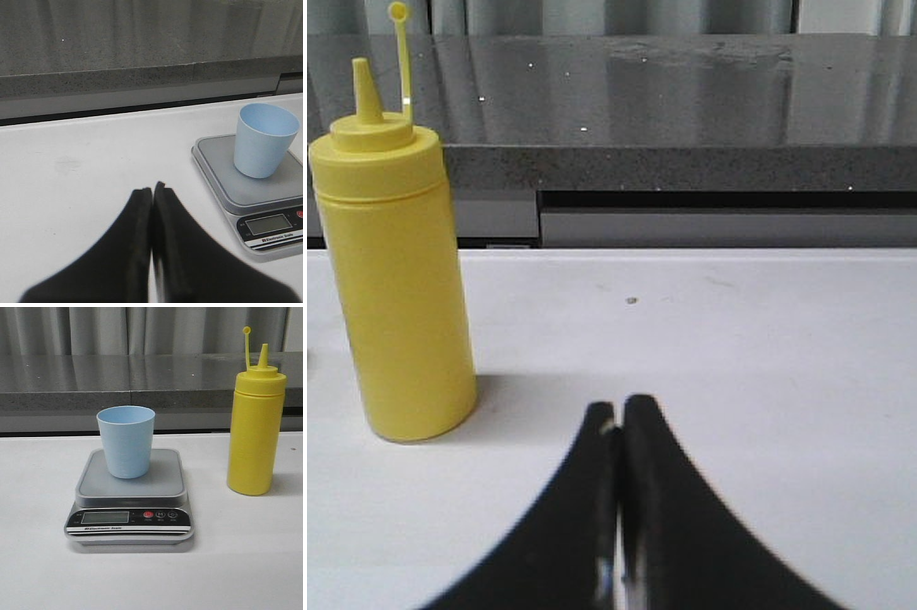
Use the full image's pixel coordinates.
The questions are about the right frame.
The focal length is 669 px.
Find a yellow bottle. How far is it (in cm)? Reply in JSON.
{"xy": [395, 269], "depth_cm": 31.8}
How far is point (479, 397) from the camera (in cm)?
39.9
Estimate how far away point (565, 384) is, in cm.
40.9
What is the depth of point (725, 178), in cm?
54.1
